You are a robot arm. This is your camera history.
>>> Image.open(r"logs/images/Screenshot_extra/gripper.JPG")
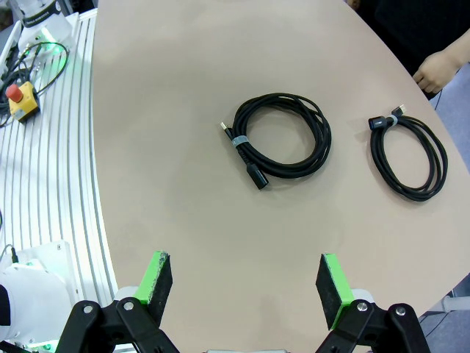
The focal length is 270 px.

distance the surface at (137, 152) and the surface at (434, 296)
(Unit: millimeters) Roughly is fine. 481 mm.
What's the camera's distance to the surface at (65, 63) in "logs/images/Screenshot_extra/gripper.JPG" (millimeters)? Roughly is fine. 617 mm.
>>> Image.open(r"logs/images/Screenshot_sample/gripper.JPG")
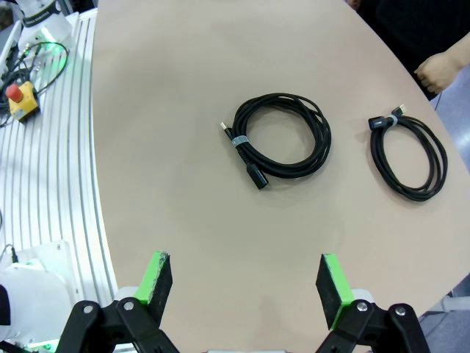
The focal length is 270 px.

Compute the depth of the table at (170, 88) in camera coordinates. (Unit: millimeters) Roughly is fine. 395 mm.
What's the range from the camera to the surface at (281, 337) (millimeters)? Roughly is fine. 271 mm.
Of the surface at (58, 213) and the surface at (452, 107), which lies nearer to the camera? The surface at (58, 213).
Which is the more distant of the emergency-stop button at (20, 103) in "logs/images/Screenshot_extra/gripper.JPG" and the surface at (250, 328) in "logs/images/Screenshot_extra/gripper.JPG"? The emergency-stop button at (20, 103) in "logs/images/Screenshot_extra/gripper.JPG".
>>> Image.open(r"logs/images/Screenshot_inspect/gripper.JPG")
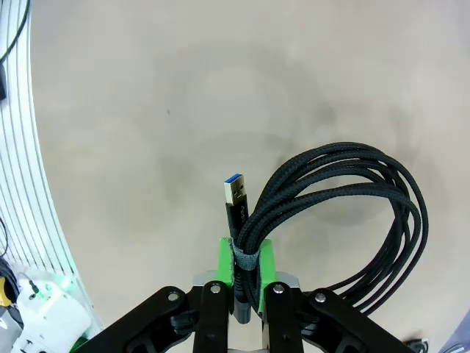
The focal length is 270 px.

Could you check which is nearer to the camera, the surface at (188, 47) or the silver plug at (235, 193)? The silver plug at (235, 193).
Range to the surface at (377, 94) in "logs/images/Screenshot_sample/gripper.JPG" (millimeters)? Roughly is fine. 407 mm.
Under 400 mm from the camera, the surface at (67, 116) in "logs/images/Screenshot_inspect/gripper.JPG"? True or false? True.
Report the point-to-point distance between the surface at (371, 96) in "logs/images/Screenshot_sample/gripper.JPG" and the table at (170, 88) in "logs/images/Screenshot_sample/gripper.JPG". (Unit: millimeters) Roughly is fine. 338 mm.
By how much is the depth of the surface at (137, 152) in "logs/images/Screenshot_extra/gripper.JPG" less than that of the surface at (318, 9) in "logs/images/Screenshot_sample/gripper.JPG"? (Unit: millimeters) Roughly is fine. 143 mm.
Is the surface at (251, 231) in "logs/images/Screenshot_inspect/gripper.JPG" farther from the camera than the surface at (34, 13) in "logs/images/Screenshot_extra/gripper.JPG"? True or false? False.
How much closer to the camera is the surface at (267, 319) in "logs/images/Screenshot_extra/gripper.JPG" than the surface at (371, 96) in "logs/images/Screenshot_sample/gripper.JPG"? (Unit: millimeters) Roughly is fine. 125 mm.
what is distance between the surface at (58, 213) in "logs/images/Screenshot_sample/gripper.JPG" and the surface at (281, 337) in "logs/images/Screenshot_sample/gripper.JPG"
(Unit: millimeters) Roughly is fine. 473 mm.
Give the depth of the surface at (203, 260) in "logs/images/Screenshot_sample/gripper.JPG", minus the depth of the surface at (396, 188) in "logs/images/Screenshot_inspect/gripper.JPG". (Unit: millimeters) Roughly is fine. 174 mm.
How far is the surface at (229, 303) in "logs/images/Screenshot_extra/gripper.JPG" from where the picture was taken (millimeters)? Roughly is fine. 285 mm.
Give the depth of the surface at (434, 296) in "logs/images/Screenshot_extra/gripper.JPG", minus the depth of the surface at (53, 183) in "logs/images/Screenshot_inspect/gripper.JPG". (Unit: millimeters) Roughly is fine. 56 mm.
